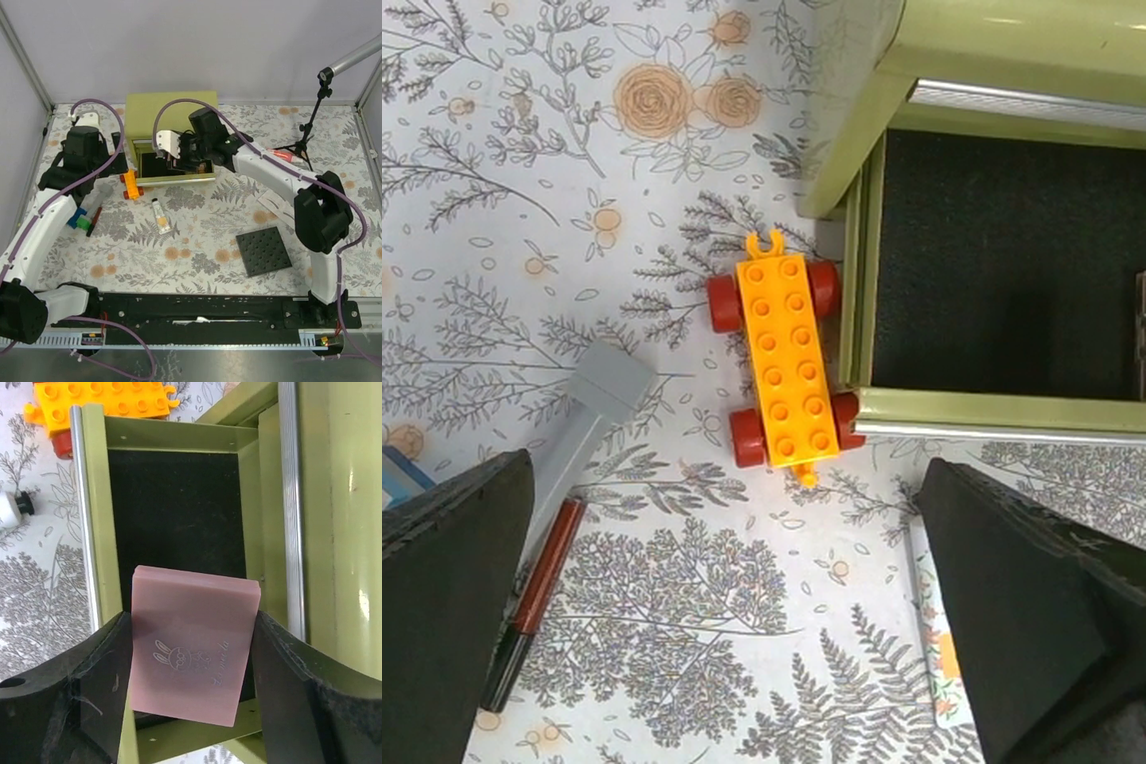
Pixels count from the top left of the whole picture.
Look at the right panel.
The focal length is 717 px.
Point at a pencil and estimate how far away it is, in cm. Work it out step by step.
Position in the image: (534, 598)
Endpoints: (487, 712), (575, 500)
Apparent size = √((575 - 487)² + (712 - 500)²) = 230 px
Physical size ≈ 10.4 cm
Depth = focal length × physical size / apparent size = 717 × 10.4 / 230 = 32.4 cm
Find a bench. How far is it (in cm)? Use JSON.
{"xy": [442, 183], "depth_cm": 35.0}
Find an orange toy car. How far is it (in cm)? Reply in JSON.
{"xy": [788, 362], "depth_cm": 32.5}
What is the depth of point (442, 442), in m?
0.34
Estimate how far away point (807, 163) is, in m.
0.35
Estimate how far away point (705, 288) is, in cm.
35.4
